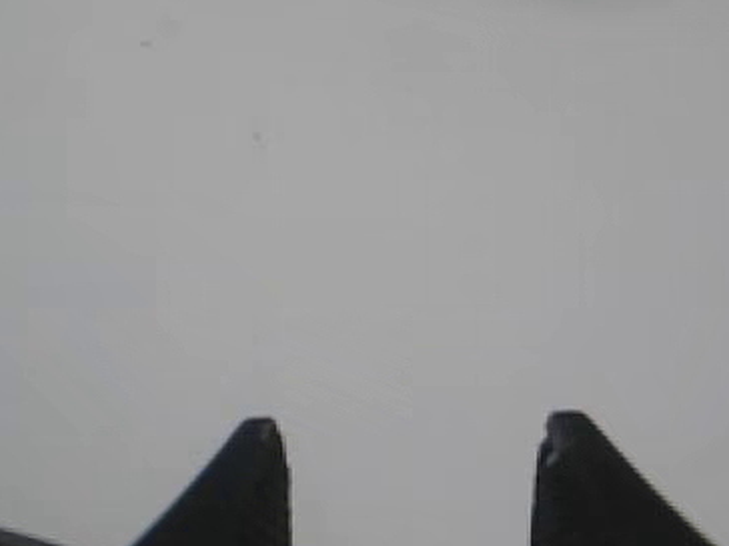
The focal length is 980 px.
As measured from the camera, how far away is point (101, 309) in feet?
1.301

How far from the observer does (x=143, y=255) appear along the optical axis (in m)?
0.411

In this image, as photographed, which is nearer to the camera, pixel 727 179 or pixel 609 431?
pixel 609 431

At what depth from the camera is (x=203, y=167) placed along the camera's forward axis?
0.436m

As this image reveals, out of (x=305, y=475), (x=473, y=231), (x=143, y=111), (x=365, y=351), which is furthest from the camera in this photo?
(x=143, y=111)

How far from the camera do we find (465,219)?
416 mm

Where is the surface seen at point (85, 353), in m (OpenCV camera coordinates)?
(-0.107, 0.031, 0.386)

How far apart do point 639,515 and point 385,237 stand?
0.324m

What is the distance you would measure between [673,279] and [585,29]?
0.152 metres

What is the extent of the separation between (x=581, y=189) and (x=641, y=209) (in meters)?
0.027

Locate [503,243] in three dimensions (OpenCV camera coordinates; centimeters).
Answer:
(5.8, -1.3, 40.9)

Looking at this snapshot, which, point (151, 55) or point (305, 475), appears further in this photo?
point (151, 55)

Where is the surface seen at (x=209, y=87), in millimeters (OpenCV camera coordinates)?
(-73, -88, 464)

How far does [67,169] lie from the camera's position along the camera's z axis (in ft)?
1.436

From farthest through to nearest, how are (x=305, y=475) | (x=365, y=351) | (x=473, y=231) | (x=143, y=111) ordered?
1. (x=143, y=111)
2. (x=473, y=231)
3. (x=365, y=351)
4. (x=305, y=475)

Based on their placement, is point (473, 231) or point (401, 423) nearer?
point (401, 423)

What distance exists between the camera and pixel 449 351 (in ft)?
1.248

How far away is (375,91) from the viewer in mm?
461

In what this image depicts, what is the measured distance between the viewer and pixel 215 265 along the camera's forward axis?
16.01 inches

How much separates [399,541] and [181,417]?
3.66 inches

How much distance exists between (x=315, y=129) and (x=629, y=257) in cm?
15.2

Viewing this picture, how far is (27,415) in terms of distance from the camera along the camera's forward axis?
372mm

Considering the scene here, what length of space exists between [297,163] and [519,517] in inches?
7.22
